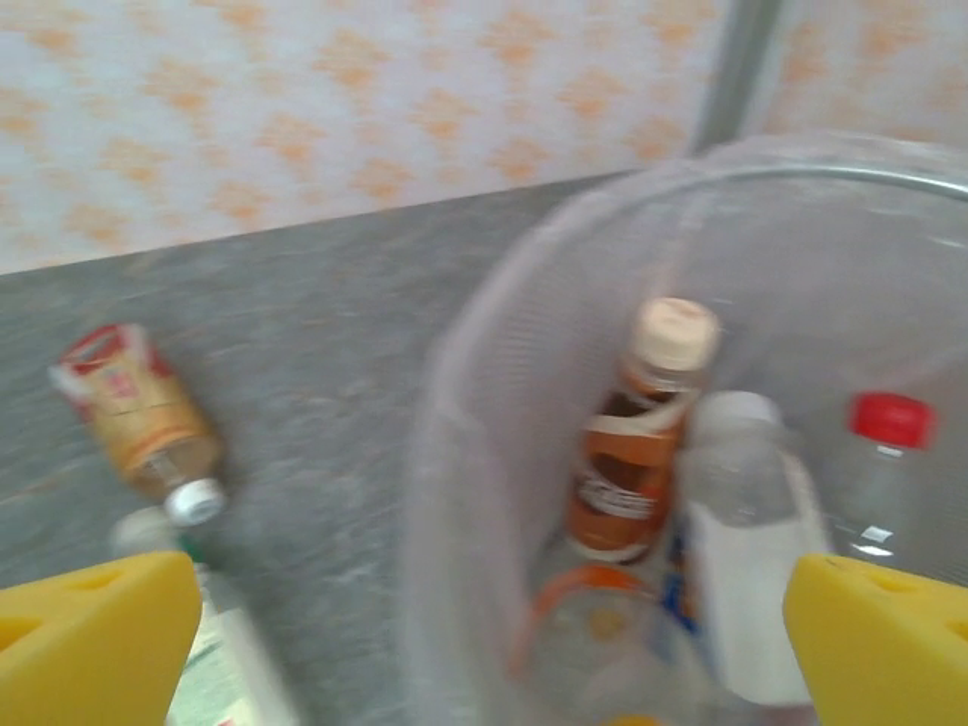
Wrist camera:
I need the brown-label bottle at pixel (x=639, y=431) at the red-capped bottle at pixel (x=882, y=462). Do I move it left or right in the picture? right
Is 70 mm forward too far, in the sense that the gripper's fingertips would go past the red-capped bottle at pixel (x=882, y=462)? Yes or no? no
